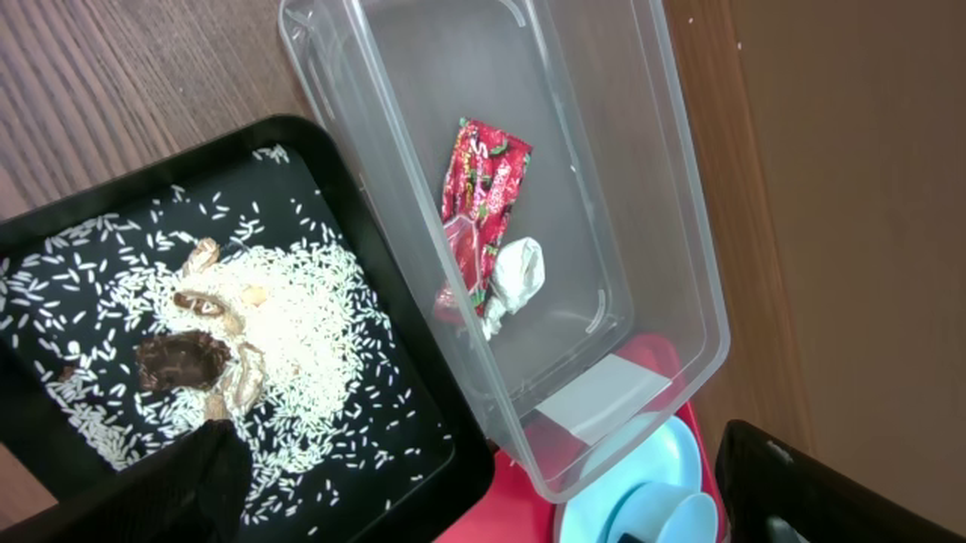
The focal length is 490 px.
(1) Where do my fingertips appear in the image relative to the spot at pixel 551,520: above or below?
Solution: In the image, the fingertips are above the spot at pixel 551,520.
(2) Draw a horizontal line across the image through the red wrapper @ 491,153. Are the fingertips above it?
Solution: No.
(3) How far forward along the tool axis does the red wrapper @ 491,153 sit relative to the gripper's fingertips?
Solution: The red wrapper @ 491,153: 0.265 metres.
